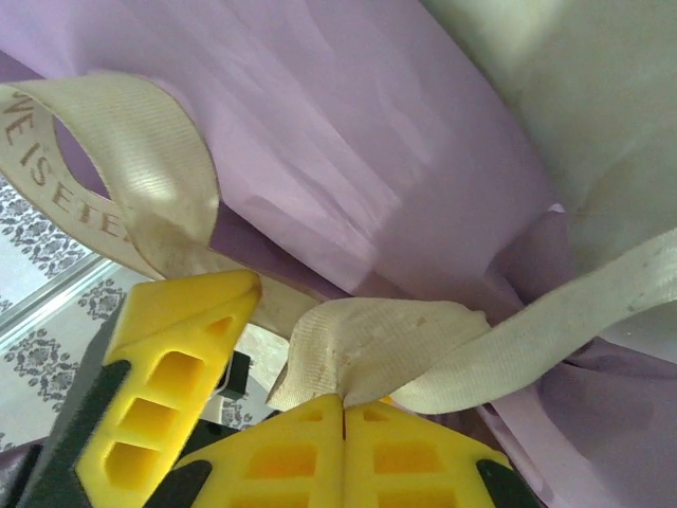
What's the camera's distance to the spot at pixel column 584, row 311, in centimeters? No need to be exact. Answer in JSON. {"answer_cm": 9}
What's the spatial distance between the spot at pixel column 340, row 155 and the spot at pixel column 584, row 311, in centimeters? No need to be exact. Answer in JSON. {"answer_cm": 6}
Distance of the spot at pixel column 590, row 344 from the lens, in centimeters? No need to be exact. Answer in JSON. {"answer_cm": 11}
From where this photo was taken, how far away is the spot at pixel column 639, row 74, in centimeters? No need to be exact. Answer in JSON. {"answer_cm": 9}
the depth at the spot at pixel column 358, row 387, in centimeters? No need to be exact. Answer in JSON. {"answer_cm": 9}
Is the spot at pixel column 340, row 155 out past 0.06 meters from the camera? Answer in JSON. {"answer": true}
